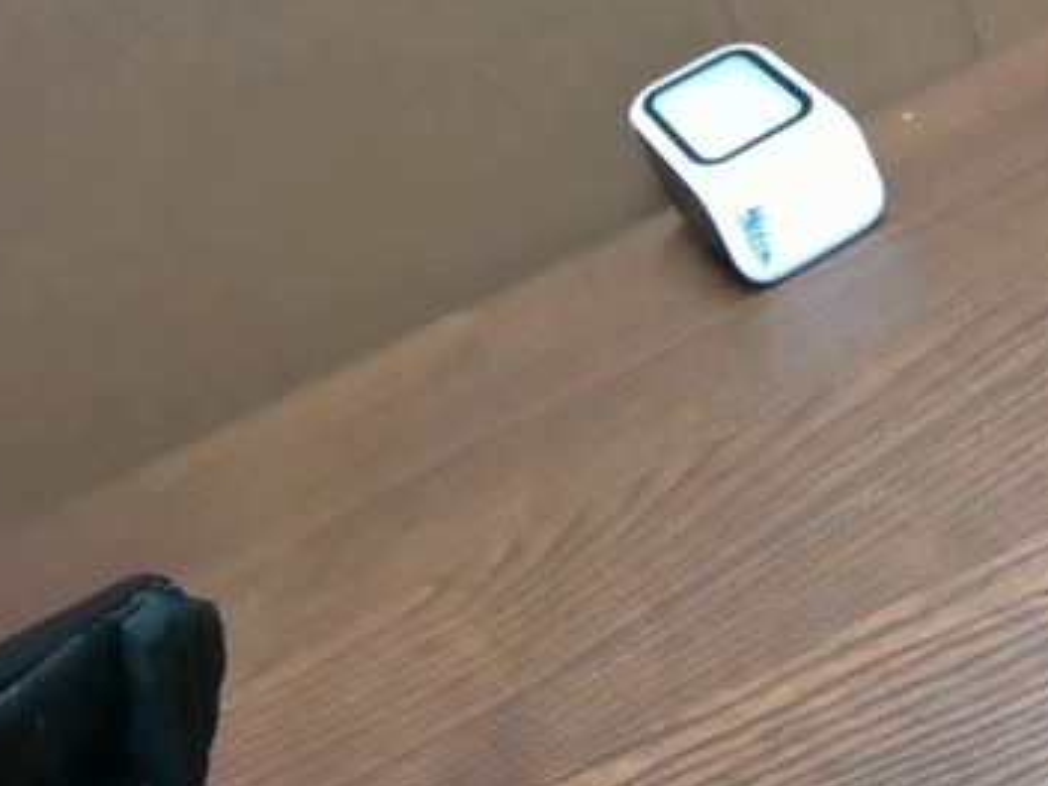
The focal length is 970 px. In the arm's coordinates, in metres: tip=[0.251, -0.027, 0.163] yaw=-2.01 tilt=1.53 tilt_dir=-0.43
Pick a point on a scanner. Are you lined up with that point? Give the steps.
Scanner: pixel (757, 168)
Going straight down, the gripper lands: below the picture
Gap right in the picture ≈ 0.005 m
Gap up in the picture ≈ 0.385 m
Picture right, in the arm's axes = (cos(yaw), sin(yaw)) = (cos(-2.01), sin(-2.01)) = (-0.425, -0.905)
Picture up, in the arm's axes = (-sin(yaw), cos(yaw)) = (0.905, -0.425)
Move = gap right · picture right + gap up · picture up = 0.005 · (-0.425, -0.905) + 0.385 · (0.905, -0.425) = (0.346, -0.168) m
Goal = tip + move = (0.251, -0.027) + (0.346, -0.168) = (0.597, -0.195) m
Length of the move = √(0.346² + (-0.168)²) = 0.385 m
Lined up (within 0.02 m)? 0.385 ≥ 0.02, so no
